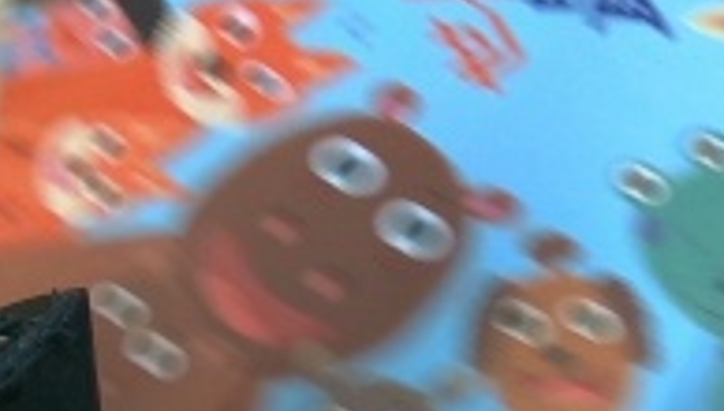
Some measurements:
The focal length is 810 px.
depth reading for the spot at (285, 9) ... 152 mm
depth reading for the spot at (266, 28) ... 150 mm
depth reading for the spot at (710, 371) ... 124 mm
depth reading for the spot at (57, 99) ... 142 mm
